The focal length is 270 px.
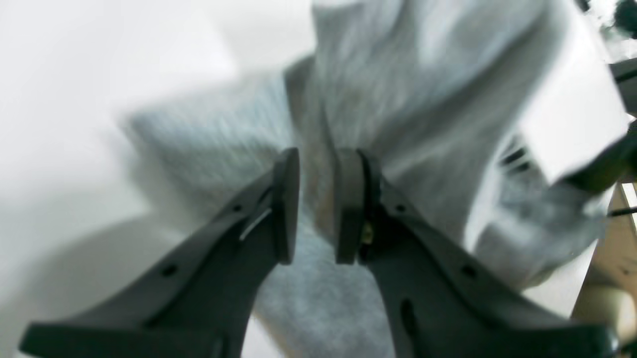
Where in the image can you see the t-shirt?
(398, 90)

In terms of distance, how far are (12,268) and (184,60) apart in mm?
117

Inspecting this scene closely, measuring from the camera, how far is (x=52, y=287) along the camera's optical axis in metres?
0.110

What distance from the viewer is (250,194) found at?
0.091 meters

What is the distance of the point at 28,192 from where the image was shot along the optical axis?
111 mm

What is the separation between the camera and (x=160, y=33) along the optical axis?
0.454 feet

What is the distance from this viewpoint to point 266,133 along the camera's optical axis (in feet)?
0.498

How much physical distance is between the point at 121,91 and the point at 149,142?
0.090ft

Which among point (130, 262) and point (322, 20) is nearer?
point (130, 262)

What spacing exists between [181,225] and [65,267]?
0.153 ft

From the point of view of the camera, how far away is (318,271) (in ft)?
0.491

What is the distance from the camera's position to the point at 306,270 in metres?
0.148

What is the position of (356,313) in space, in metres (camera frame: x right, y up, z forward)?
(0.018, -0.074, 0.152)

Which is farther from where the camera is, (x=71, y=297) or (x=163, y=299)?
(x=71, y=297)

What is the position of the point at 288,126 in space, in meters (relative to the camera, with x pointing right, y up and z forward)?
(-0.021, 0.032, 0.157)

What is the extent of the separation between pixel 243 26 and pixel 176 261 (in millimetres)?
144

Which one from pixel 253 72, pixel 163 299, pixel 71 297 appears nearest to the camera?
pixel 163 299

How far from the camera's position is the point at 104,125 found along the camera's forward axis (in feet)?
0.407
